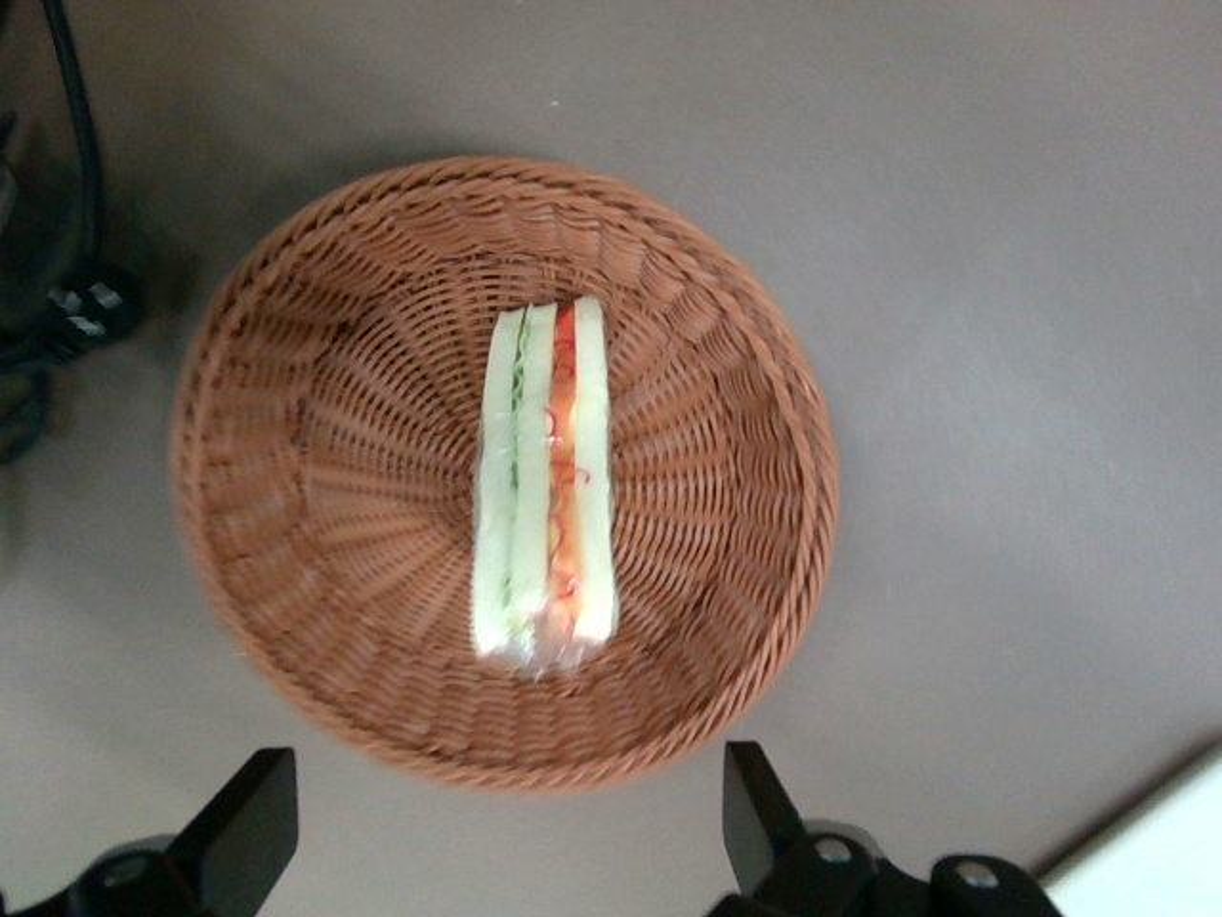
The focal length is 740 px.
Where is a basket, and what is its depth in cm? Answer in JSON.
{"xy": [344, 572], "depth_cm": 36.5}
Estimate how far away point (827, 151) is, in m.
0.332
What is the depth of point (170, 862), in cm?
10.0
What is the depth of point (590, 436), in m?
0.313
